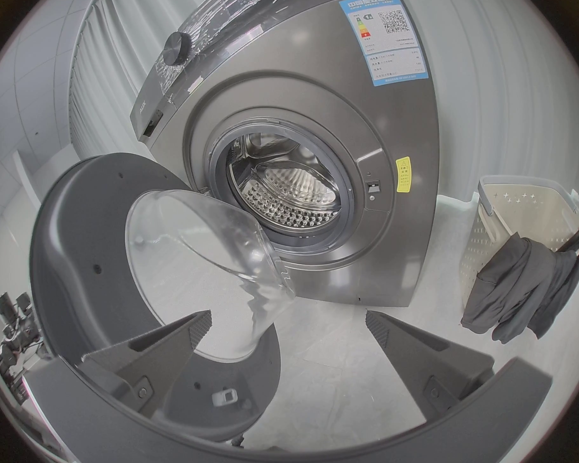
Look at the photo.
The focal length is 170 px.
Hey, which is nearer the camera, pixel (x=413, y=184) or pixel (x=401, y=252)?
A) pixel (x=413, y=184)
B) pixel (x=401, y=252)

A

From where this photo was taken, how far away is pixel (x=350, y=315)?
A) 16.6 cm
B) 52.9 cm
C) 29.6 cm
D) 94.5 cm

B

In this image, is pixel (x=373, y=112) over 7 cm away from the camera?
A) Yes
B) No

A

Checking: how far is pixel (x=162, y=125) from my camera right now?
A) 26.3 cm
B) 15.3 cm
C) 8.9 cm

A

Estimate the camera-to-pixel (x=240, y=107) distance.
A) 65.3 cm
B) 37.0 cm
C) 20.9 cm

C

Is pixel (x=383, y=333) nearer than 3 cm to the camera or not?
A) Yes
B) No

B

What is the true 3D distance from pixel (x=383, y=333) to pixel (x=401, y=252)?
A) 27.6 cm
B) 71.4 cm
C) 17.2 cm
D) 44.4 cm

A

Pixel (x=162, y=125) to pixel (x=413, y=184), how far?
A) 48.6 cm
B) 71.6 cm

A

